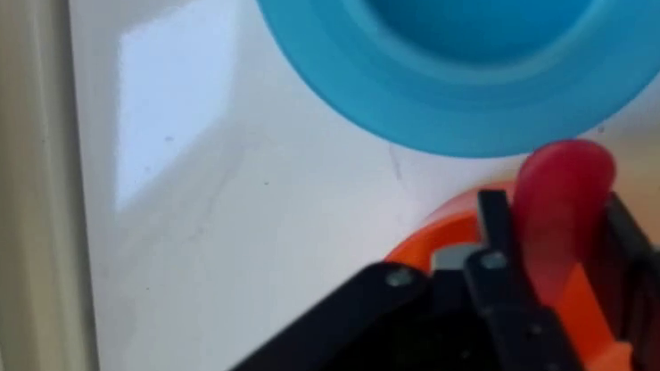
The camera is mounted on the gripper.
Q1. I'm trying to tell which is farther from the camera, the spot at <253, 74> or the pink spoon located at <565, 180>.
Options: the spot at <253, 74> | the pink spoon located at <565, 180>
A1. the spot at <253, 74>

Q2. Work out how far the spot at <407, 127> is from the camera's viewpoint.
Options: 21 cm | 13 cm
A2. 21 cm

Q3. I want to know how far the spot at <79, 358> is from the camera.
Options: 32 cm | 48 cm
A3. 32 cm

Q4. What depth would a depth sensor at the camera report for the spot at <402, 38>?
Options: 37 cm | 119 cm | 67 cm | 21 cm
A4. 21 cm

